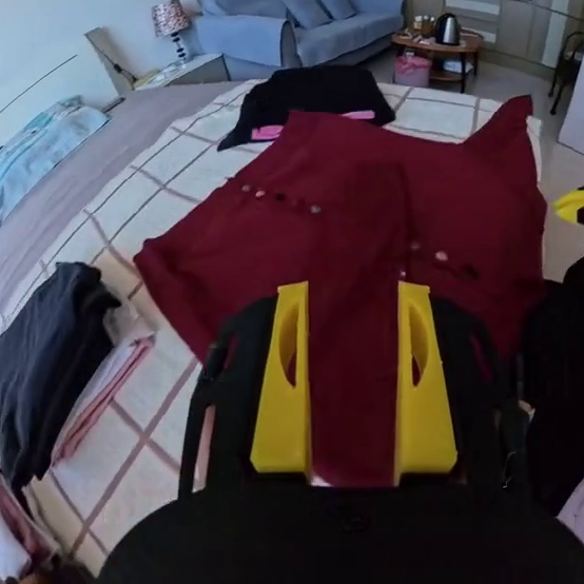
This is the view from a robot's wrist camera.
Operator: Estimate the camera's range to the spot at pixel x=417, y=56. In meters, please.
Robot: About 1.473 meters from the camera.
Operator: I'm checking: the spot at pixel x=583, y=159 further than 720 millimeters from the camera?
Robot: Yes.
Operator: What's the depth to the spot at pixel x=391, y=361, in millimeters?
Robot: Depth: 279 millimeters.
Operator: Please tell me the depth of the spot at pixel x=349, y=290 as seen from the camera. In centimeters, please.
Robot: About 33.7 centimeters from the camera.
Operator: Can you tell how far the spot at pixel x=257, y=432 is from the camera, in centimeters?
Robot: 7.0 centimeters from the camera.
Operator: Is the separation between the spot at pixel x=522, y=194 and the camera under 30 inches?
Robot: Yes.
